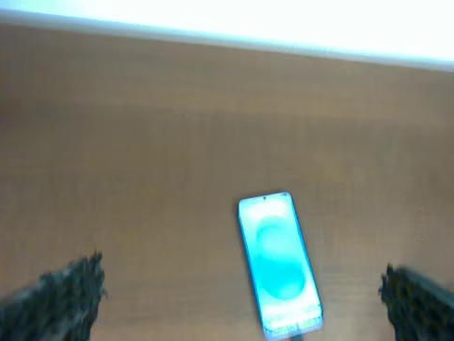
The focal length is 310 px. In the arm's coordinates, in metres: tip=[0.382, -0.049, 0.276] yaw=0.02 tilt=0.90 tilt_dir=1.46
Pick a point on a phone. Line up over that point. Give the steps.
Phone: at (290, 311)
Spot straight below the gripper: (206, 303)
Error right in the picture ≈ 0.098 m
Error up in the picture ≈ -0.007 m
Picture right, in the arm's axes = (cos(yaw), sin(yaw)) = (cos(0.02), sin(0.02)) = (1.000, 0.020)
Picture up, in the arm's axes = (-sin(yaw), cos(yaw)) = (-0.020, 1.000)
Move = error right · picture right + error up · picture up = 0.098 · (1.000, 0.020) + (-0.007) · (-0.020, 1.000) = (0.098, -0.005) m
Goal = tip + move = (0.382, -0.049) + (0.098, -0.005) = (0.480, -0.054) m
Length of the move = √(0.098² + (-0.005)²) = 0.098 m
Lined up before moving (within 0.02 m)? 0.098 ≥ 0.02, so no
